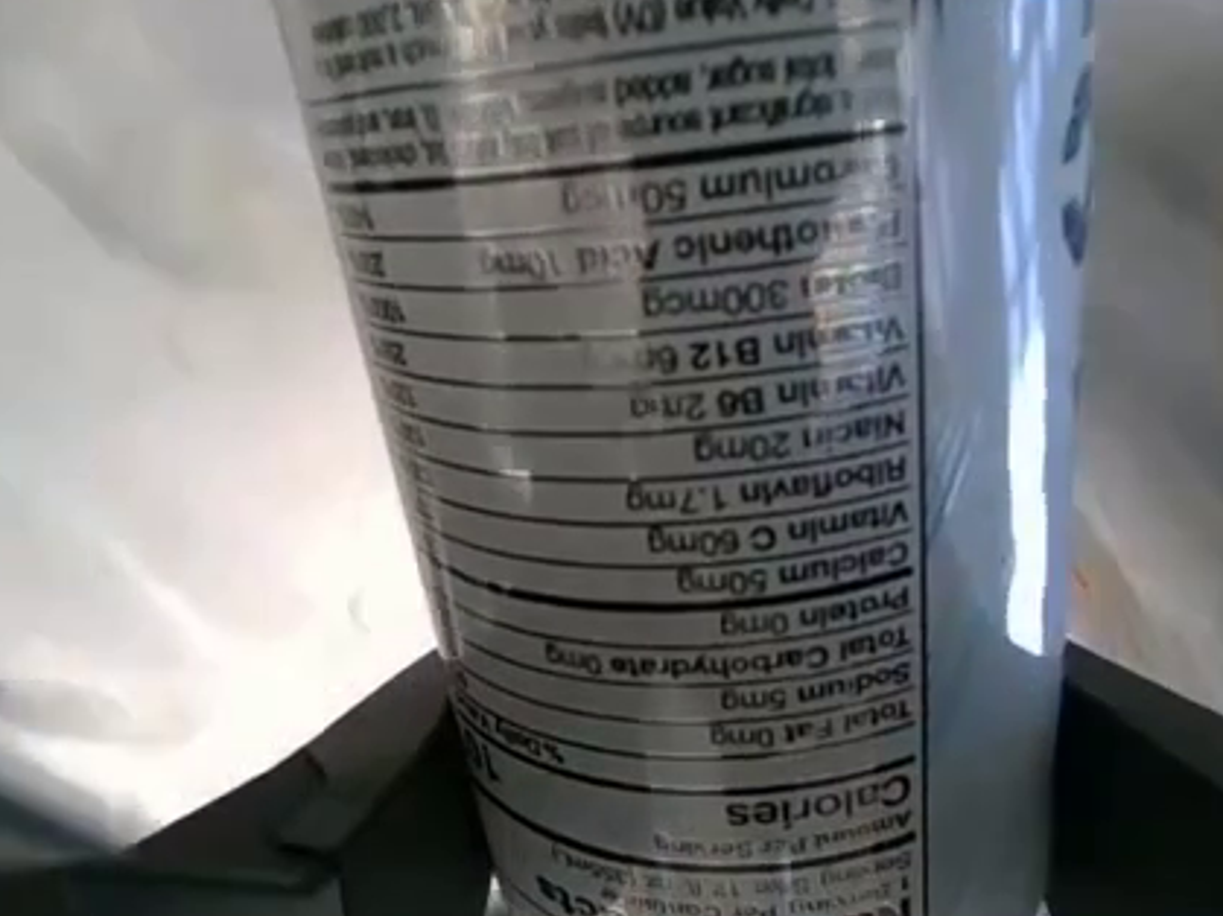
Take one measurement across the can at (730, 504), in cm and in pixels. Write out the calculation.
True size ≈ 5.2 cm
Edges: (407, 504), (1069, 504)
Apparent size = 1069 - 407 = 662 px
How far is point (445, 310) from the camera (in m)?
0.06
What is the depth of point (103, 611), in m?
0.28
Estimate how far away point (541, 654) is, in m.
0.07
